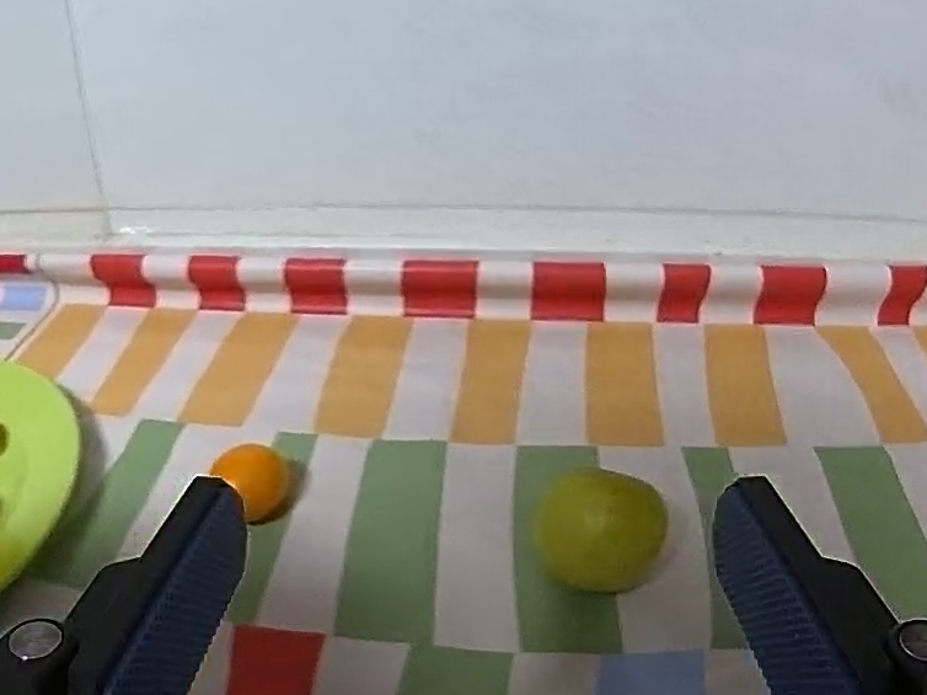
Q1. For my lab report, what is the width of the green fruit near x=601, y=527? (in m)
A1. ~0.05 m

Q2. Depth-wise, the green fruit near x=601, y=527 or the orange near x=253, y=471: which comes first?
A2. the green fruit

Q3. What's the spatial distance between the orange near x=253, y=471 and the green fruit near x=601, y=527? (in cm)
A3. ~15 cm

